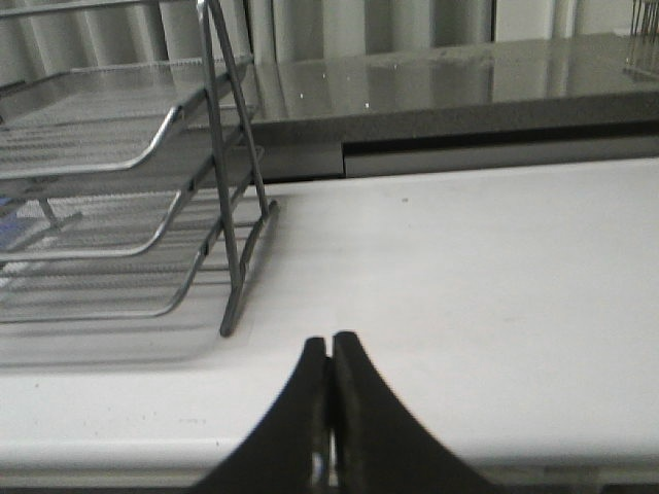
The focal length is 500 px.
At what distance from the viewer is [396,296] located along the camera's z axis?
0.471 meters

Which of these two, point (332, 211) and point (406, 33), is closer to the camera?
point (332, 211)

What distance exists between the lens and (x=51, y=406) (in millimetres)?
381

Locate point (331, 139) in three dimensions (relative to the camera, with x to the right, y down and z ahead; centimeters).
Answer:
(-0.3, -13.2, 68.8)

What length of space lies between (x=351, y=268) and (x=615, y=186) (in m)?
0.372

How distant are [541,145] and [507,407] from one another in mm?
438

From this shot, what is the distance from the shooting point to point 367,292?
0.481 metres

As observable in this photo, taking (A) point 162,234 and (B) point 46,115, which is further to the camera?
(B) point 46,115

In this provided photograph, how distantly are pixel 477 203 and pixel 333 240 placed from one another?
0.194 m

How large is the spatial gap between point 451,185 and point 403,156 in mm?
77

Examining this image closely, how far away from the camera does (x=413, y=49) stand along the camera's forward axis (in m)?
1.200

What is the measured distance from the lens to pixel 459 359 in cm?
38.6

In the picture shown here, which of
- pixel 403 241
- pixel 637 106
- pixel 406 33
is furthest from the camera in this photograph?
pixel 406 33

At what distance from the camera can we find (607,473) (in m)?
0.315

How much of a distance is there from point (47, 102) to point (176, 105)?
32.5cm

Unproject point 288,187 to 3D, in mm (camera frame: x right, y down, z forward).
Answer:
(-66, -72, 746)

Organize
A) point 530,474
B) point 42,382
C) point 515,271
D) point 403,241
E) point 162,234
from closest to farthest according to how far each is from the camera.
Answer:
point 530,474, point 162,234, point 42,382, point 515,271, point 403,241

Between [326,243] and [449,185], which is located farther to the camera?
[449,185]

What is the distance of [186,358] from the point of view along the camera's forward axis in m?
0.416

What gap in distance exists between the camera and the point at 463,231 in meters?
0.575

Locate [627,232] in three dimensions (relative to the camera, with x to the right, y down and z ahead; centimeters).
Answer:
(31.3, -0.4, 54.1)

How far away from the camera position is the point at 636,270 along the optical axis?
1.559 feet

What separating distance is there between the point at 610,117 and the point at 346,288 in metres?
0.427
